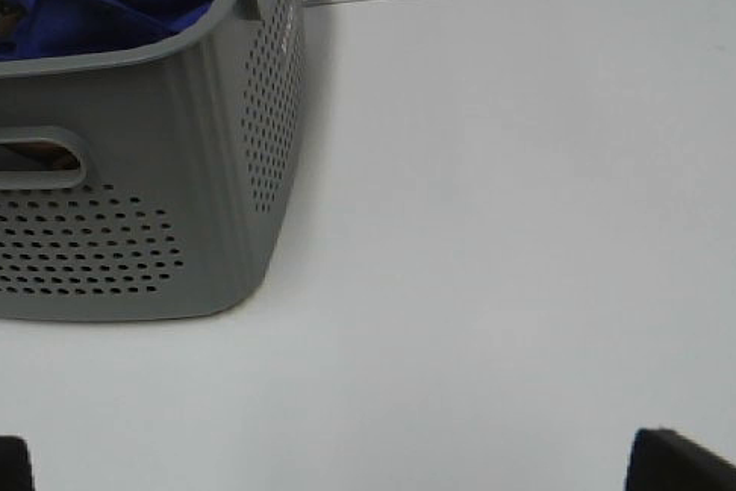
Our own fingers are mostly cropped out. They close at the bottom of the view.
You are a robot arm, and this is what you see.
Checking alignment with the grey perforated basket near (x=137, y=187): does the arm go left or right?
Answer:
left
What's the approach-axis offset to the grey perforated basket near (x=137, y=187) from the fingertips? (in cm)
Answer:
approximately 26.0 centimetres
